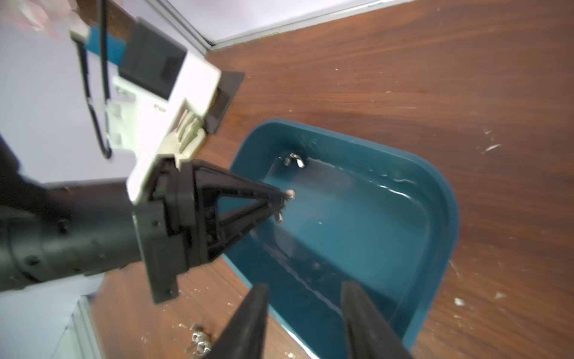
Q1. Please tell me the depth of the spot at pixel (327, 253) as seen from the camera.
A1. 23 centimeters

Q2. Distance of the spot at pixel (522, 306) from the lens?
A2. 15 centimeters

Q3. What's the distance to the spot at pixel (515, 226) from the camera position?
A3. 16 centimeters

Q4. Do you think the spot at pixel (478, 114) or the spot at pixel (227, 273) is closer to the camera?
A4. The spot at pixel (478, 114)

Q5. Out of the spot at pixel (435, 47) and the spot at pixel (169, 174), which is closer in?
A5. The spot at pixel (169, 174)

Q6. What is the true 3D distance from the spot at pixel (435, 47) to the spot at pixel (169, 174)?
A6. 32 centimeters

